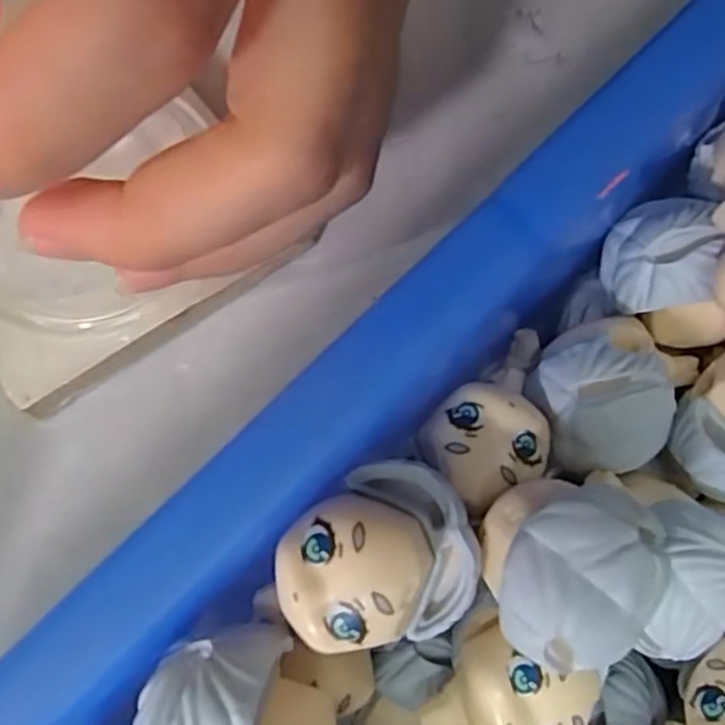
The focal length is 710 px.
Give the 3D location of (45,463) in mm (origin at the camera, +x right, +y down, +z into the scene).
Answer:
(-66, 22, 156)

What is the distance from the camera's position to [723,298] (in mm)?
100

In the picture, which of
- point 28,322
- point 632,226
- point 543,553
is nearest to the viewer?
point 543,553

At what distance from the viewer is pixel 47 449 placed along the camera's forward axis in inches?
6.16

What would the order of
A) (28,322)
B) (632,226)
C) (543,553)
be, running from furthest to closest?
(28,322) > (632,226) > (543,553)

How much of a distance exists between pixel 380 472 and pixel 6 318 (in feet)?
0.312

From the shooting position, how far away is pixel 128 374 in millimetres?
161

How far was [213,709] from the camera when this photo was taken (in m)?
0.082

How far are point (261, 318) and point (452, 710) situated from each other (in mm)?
91

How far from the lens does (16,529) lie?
153mm

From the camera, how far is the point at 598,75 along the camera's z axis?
0.162 meters

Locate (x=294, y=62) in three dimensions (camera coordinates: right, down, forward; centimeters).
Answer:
(-0.9, -4.0, 9.7)

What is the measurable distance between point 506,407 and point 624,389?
0.059 ft

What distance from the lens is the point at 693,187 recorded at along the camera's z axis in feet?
0.404

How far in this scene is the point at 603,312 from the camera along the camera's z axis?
4.96 inches

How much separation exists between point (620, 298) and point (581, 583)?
0.052 m

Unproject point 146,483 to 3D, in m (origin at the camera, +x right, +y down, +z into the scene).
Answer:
(-0.045, 0.026, 0.155)

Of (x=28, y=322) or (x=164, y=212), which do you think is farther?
(x=28, y=322)

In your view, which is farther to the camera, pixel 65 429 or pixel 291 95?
pixel 65 429

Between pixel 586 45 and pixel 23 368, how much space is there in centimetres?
14.4

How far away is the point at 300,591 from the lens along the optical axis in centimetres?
8.7

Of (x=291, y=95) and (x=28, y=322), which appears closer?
(x=291, y=95)
